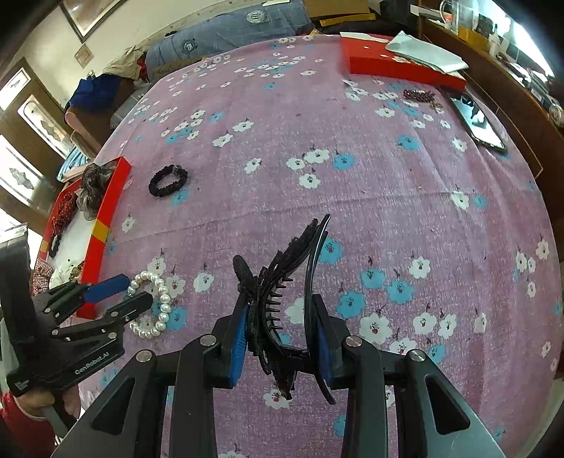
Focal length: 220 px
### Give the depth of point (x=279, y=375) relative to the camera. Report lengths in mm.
96

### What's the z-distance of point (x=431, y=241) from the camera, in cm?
15.4

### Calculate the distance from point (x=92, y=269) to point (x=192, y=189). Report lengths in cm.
18.1

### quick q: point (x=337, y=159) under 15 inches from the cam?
Yes

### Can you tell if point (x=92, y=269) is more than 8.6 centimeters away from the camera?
Yes

